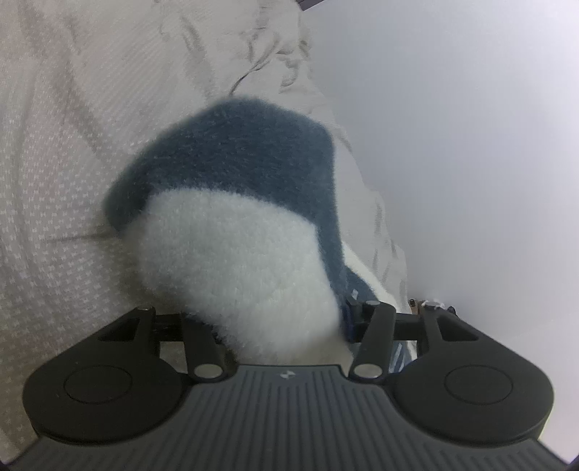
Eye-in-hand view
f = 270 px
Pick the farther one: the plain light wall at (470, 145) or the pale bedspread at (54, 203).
Probably the plain light wall.
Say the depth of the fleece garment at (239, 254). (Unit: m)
It's about 0.090m away.
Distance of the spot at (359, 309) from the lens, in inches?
Around 4.4in.
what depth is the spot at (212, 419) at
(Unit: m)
Estimated at 0.045m.
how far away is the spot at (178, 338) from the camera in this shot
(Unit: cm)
It's roughly 8.9cm from the lens.
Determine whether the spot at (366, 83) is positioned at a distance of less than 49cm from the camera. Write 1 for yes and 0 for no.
0
